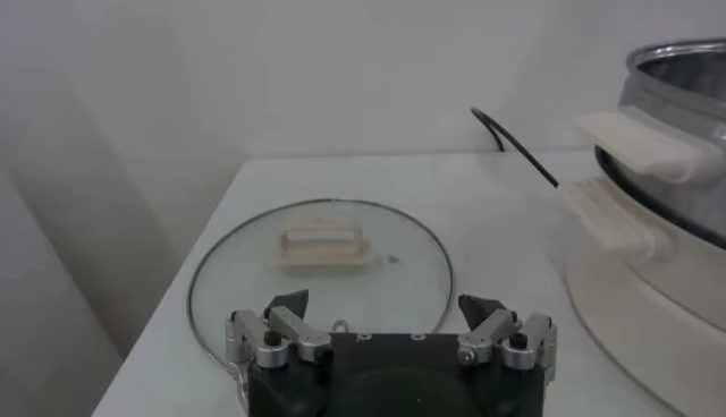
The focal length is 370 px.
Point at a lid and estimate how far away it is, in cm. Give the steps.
Location: (346, 249)
Edge pixels: (191, 288), (447, 257)
Apparent size = sqrt((447 - 191)^2 + (288 - 257)^2) = 258 px
Real size ≈ 27.8 cm
Distance from the camera = focal length * real size / apparent size = 370 * 27.8 / 258 = 39.9 cm
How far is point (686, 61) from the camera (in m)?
0.327
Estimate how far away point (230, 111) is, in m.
0.596
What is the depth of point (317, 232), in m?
0.377
